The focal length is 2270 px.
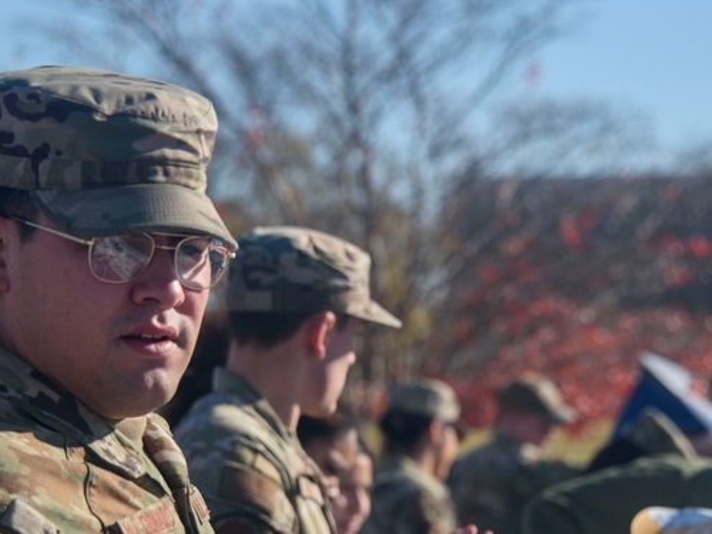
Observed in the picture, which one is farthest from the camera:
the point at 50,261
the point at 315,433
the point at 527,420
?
the point at 527,420

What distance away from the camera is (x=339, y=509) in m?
7.69

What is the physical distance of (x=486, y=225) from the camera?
17563mm

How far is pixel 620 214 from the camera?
1869cm

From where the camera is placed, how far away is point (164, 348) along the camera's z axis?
12.0 feet

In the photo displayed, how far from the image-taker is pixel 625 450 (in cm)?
1148

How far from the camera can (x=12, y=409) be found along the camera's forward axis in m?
3.45

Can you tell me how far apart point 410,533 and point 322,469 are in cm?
121

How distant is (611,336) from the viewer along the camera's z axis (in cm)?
1833

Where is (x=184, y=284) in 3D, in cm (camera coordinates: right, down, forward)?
(-28, 3, 372)

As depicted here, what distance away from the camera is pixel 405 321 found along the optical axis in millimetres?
16778

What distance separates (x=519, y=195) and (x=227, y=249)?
45.8 ft

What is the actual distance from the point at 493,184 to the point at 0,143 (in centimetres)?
1410

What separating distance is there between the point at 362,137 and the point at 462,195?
916 mm

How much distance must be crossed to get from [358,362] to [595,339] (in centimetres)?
214

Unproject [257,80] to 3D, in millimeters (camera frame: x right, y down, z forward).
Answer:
(-730, -1376, 16762)

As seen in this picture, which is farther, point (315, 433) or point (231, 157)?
point (231, 157)

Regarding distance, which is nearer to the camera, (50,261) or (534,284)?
(50,261)

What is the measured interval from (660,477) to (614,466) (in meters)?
3.57

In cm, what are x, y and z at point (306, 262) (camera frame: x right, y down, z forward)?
(-14, -1, 638)

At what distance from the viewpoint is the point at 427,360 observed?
17.2 metres

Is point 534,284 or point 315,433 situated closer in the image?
point 315,433

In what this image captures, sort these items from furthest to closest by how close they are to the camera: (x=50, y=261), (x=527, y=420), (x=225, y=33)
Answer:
(x=225, y=33)
(x=527, y=420)
(x=50, y=261)
